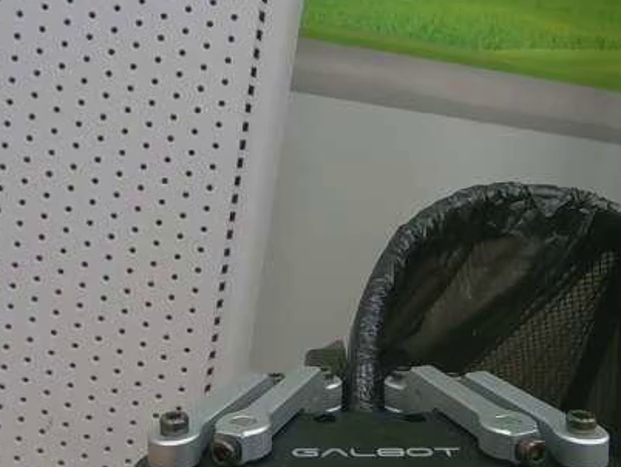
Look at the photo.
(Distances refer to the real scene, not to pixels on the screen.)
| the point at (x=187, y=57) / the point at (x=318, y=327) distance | 0.649 meters |
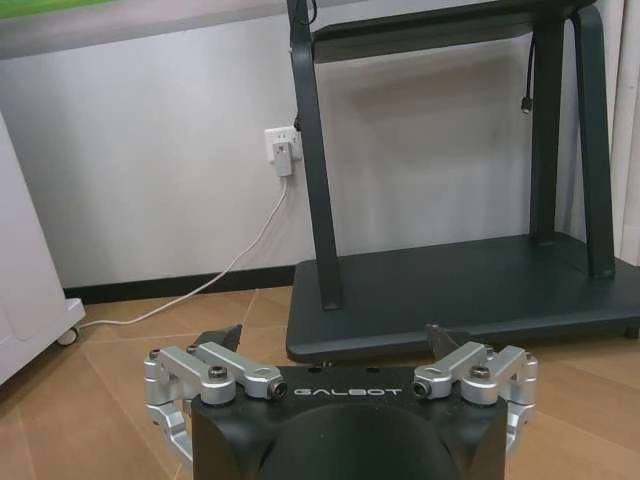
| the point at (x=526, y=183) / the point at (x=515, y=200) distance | 0.050 meters |
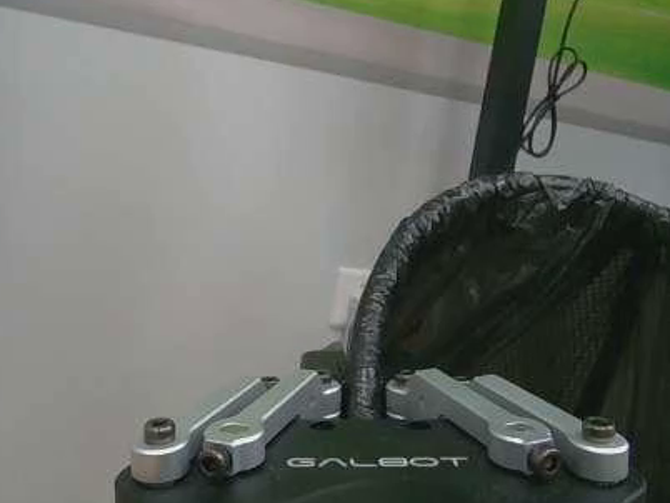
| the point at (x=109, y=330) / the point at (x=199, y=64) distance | 0.351 meters |
